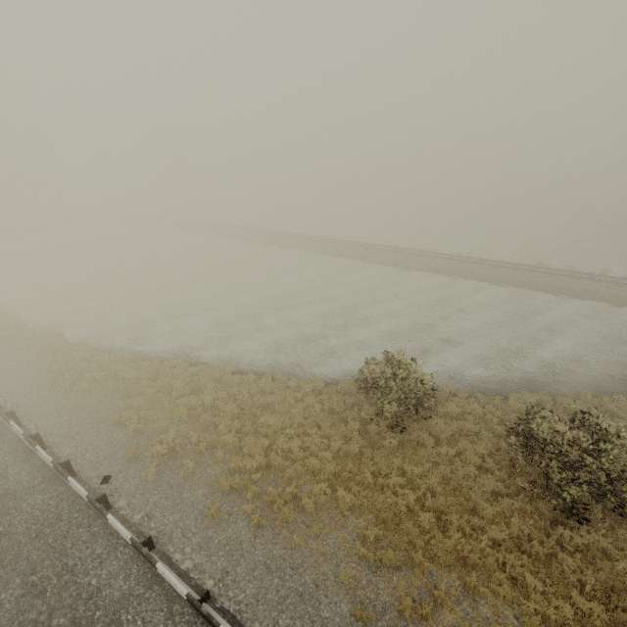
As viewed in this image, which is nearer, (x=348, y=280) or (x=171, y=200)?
(x=348, y=280)

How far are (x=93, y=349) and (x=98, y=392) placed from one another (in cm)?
481

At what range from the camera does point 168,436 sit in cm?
1159

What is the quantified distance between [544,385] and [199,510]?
1538 centimetres

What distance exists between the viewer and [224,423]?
472 inches

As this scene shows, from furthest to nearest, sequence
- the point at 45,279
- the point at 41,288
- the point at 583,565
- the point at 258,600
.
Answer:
the point at 45,279
the point at 41,288
the point at 583,565
the point at 258,600

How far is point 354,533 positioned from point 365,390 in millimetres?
4986

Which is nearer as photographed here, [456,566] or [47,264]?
[456,566]

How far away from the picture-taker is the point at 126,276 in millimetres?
29844

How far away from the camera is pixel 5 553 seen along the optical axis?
7879 millimetres

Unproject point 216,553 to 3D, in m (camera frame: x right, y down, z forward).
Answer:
(-2.52, 6.20, 8.12)

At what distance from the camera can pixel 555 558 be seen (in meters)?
8.00

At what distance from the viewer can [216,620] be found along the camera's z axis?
6.52 metres

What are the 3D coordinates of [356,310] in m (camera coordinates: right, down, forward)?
(3.09, -0.25, 22.73)

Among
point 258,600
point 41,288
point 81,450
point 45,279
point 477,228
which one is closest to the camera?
point 258,600

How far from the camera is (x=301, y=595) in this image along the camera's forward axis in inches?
289

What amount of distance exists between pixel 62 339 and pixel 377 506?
1830 centimetres

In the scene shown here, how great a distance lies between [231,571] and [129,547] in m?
2.76

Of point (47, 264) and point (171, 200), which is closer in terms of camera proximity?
point (47, 264)

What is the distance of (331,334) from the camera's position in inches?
765

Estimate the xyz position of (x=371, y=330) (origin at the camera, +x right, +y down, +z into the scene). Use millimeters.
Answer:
(3698, 1088, 19891)
